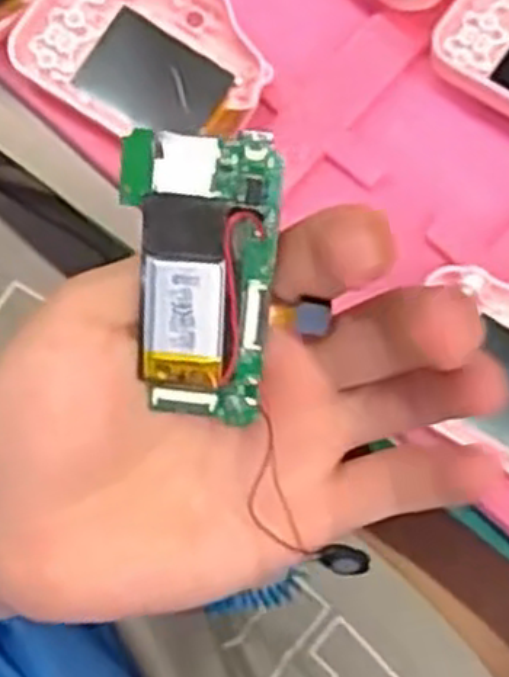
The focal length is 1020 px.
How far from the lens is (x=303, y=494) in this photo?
0.277 metres

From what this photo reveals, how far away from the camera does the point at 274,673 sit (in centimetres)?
46.8

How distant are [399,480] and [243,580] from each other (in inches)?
2.01

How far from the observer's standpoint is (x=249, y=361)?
0.257m

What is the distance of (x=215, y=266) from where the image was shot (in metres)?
0.244

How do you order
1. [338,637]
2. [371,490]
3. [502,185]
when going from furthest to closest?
[338,637]
[502,185]
[371,490]

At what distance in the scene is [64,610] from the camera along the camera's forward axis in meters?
0.278

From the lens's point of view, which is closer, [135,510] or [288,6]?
[135,510]

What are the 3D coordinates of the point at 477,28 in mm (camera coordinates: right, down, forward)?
(78, -108, 356)

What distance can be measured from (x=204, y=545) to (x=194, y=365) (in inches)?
2.15

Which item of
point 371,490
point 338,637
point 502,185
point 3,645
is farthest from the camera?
point 338,637

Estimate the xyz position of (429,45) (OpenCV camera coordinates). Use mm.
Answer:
(61, -103, 359)

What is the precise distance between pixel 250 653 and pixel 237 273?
0.286m

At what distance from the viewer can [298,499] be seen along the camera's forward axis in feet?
0.907

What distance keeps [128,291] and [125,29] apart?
0.479 feet

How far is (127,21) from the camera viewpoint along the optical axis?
36.4 centimetres

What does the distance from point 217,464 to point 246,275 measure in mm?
57

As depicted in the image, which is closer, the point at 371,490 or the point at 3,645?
the point at 371,490

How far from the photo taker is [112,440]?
256 mm

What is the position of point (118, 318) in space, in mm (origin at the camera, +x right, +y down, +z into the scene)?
(-35, -5, 259)

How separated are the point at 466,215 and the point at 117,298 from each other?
0.148 m

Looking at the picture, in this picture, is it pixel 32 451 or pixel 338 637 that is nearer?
pixel 32 451

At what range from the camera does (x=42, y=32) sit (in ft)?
1.173
